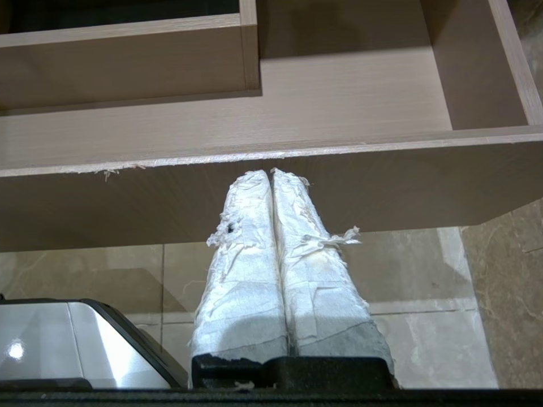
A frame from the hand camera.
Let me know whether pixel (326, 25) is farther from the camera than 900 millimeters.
no

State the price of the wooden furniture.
I can't tell the price of the wooden furniture from the photo.

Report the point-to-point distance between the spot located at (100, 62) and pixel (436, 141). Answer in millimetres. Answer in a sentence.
The vector from the spot located at (100, 62) to pixel (436, 141) has a length of 369 millimeters.

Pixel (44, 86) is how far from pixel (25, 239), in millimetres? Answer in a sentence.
Taking depth into account, pixel (25, 239) and pixel (44, 86) are 196 millimeters apart.

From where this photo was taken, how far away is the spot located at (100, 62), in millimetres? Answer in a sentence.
From the viewpoint of this photo, the spot located at (100, 62) is 409 millimeters away.

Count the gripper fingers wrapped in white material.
There are two wrapped gripper fingers.

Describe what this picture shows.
Two gripper fingers wrapped in frayed white material point toward a light brown wooden furniture piece with raised panels, above a tiled floor, with a shiny white and black object at the lower left.

